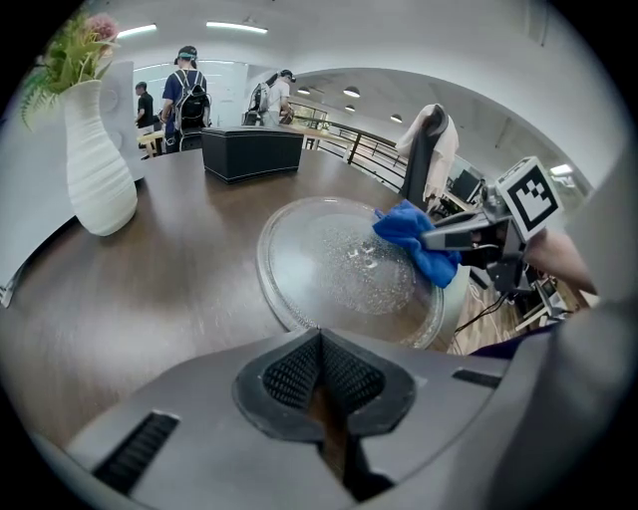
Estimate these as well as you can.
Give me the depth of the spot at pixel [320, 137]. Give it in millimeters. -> 1799 mm
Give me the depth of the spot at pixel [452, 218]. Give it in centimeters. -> 19 cm
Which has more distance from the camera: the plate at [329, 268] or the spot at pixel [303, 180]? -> The spot at pixel [303, 180]
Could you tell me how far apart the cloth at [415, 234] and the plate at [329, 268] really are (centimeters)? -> 14 cm
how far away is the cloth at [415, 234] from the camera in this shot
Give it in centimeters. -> 20 cm
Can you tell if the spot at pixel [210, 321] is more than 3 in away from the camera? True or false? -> True
